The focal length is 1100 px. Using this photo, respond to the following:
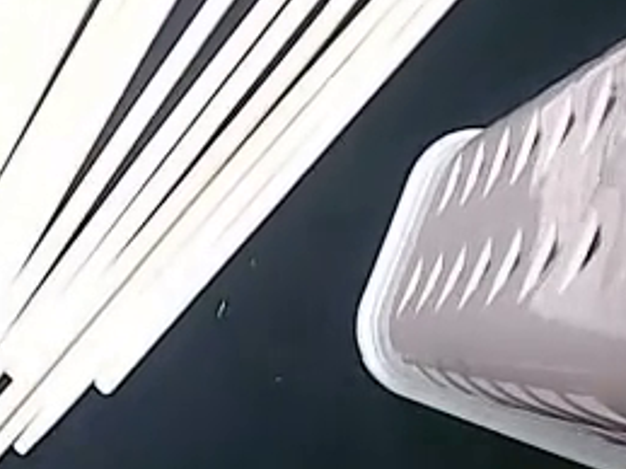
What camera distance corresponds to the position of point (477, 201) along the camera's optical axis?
24.8 cm

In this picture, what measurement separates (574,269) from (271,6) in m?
0.150

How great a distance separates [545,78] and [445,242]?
8.0 cm

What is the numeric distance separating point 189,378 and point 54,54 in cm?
9.3

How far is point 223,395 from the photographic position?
0.959 ft

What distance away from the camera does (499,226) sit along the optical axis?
0.224 m

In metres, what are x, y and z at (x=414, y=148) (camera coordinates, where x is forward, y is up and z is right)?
(0.308, 0.023, 0.027)

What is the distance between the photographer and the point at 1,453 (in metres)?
0.277

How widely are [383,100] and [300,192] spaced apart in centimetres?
3.3

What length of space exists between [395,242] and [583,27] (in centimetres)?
7.7

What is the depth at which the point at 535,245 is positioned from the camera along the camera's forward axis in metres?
0.198

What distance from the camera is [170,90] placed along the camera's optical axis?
0.296 metres

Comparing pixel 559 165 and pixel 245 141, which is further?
pixel 245 141

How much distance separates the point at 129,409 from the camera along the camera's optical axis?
0.286 m

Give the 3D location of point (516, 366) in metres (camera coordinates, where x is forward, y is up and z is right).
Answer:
(0.197, -0.023, 0.035)

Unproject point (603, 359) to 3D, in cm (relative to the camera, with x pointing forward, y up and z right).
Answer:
(16.1, -1.8, 4.0)

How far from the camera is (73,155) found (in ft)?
0.946

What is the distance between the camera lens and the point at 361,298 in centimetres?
30.2

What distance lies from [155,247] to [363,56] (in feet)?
0.247
